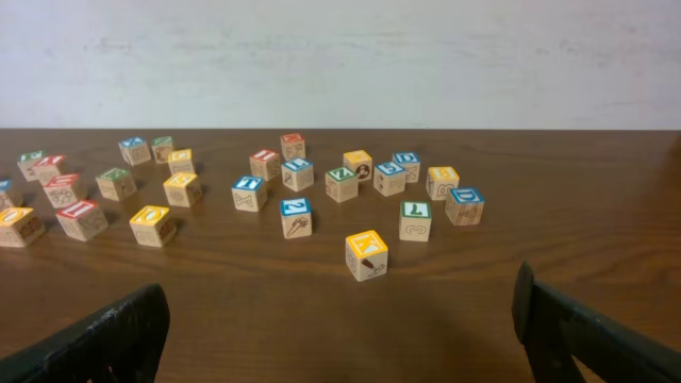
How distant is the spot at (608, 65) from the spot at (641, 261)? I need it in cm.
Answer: That's roughly 36.2 centimeters.
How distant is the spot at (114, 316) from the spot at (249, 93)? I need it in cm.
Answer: That's roughly 55.9 centimeters.
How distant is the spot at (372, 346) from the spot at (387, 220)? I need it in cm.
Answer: That's roughly 15.6 centimeters.
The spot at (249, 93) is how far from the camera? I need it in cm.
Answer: 58.9 centimeters, roughly.
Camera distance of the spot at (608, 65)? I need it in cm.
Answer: I'd say 53.6 centimeters.
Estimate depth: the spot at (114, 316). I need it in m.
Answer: The depth is 0.075 meters.
